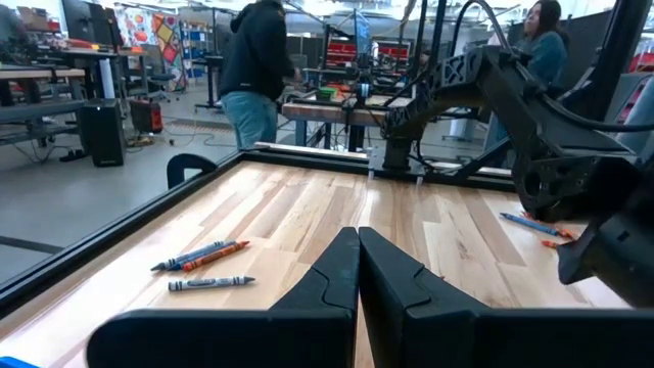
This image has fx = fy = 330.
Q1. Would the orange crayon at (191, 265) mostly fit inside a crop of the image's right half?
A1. No

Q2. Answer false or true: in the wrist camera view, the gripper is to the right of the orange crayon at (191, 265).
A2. True

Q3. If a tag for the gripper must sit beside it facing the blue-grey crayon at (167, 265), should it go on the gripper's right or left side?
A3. Left

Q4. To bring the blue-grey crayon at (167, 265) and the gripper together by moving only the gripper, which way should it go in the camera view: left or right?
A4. Left

